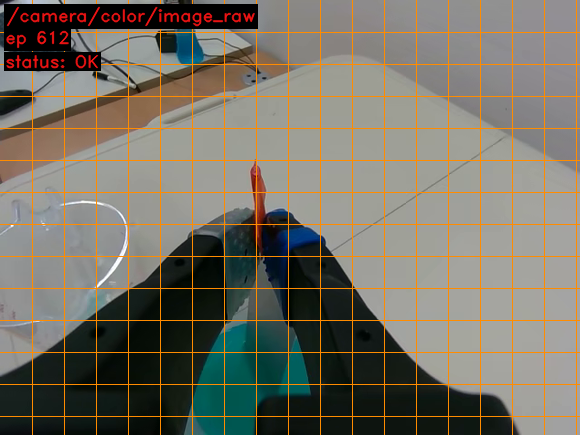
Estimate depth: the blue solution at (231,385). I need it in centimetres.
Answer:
22 centimetres
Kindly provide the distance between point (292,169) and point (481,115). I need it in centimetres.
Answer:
38 centimetres
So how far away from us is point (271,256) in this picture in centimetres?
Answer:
12 centimetres
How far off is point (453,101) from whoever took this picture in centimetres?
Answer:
60 centimetres
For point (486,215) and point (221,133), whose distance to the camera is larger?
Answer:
point (221,133)
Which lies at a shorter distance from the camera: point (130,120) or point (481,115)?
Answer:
point (481,115)
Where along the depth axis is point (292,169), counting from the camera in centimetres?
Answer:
38 centimetres
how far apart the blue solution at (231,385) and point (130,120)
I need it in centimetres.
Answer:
72 centimetres
